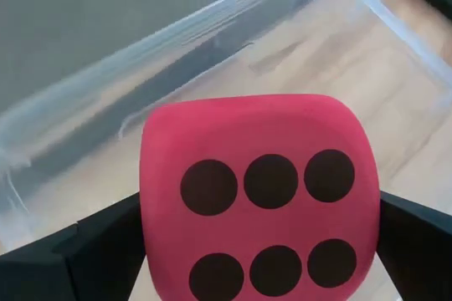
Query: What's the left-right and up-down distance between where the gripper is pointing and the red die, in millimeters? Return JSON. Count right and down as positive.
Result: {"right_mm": -3, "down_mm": -16}
